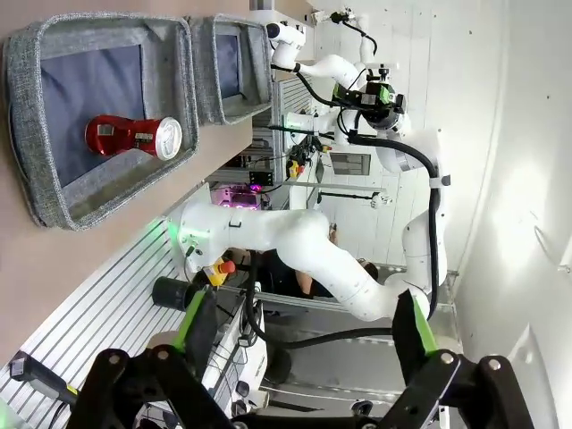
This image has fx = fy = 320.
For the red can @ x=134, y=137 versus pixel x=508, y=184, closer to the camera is the red can @ x=134, y=137.
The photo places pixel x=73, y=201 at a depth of 1 foot.
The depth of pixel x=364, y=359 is 10 feet.
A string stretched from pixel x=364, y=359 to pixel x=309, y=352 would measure 2 feet.
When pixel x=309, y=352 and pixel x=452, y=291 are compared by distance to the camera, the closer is pixel x=309, y=352.
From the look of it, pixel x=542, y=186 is 7 feet from the camera.
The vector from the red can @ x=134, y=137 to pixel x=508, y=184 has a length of 11 feet.
